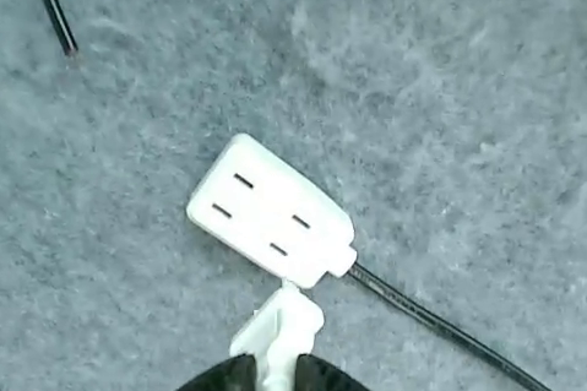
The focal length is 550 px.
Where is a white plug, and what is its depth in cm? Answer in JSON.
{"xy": [253, 200], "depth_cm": 17.9}
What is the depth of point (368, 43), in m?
0.18
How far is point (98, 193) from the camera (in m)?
0.20
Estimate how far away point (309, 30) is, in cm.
18.4
